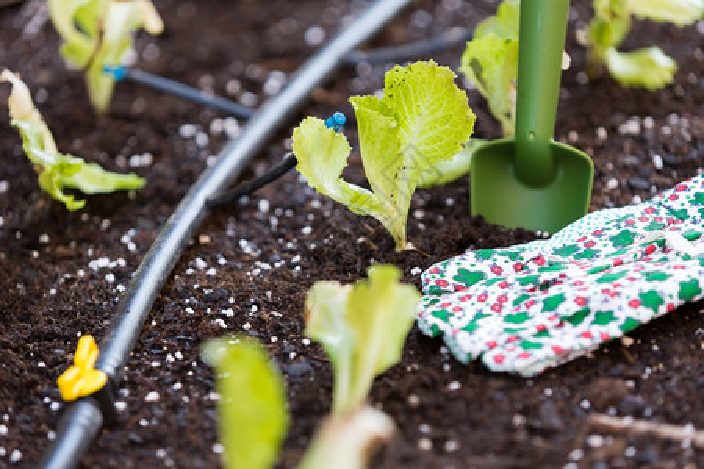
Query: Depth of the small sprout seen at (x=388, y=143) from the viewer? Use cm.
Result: 80.4 cm
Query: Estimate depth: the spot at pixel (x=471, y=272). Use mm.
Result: 803 mm
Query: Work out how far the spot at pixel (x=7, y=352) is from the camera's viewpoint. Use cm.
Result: 80.3 cm
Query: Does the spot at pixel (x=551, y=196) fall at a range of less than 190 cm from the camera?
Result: Yes
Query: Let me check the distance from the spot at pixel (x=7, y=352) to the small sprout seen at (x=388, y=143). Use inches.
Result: 10.0 in
